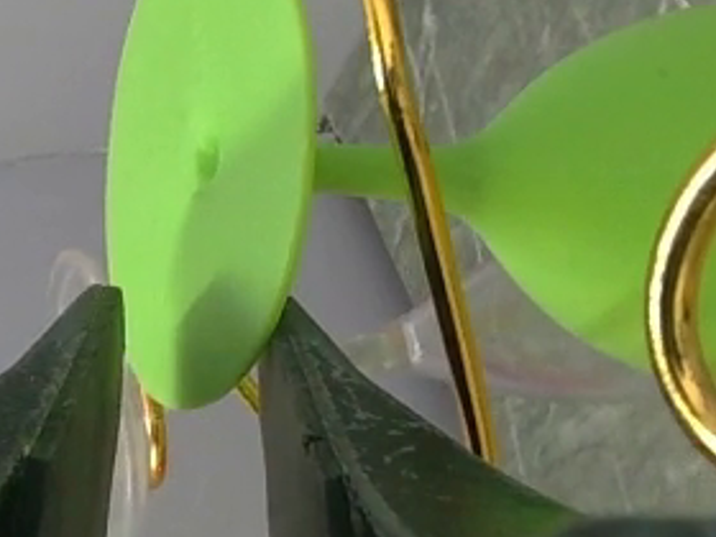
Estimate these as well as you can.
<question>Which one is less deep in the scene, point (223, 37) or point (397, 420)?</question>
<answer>Point (397, 420)</answer>
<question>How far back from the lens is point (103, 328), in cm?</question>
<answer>12.1 cm</answer>
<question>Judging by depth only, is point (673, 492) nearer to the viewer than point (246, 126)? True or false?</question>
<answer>False</answer>
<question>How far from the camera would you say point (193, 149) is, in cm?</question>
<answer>14.9 cm</answer>
